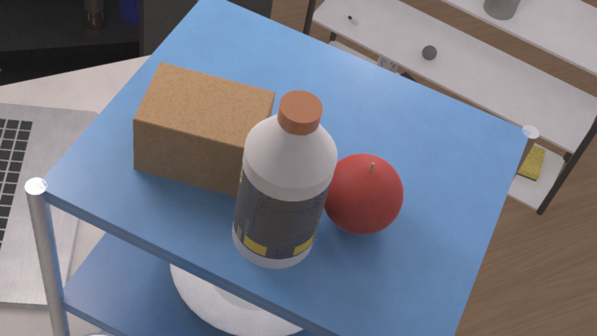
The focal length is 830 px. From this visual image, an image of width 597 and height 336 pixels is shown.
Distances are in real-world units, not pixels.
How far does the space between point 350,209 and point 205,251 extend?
0.122 m

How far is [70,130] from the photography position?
1.207m

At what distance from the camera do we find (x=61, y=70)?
2346 mm

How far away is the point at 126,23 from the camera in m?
2.134

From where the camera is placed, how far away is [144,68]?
0.779m

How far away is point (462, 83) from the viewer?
2.193 m

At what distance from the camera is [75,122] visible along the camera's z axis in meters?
1.218

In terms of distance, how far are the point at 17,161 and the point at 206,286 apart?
0.449 m

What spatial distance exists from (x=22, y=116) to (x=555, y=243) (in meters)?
1.537

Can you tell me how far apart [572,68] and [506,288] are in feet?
3.019

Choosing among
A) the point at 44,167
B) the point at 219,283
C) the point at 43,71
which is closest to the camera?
the point at 219,283

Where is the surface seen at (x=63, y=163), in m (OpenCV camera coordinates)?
(-0.199, -0.004, 0.699)

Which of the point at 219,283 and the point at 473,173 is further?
the point at 473,173

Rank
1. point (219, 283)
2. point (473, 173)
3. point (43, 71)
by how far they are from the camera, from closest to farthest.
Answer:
point (219, 283)
point (473, 173)
point (43, 71)

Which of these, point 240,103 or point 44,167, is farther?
point 44,167

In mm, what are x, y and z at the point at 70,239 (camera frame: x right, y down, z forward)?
(-303, 95, 1096)

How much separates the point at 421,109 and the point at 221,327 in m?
0.290

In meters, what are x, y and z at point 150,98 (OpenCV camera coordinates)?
(-0.120, -0.056, 0.669)

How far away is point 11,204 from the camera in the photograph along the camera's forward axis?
3.658 ft

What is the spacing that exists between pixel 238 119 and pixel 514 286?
1.626m

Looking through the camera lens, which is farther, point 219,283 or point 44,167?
point 44,167

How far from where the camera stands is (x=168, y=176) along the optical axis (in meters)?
0.701

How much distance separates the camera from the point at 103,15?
2.066m
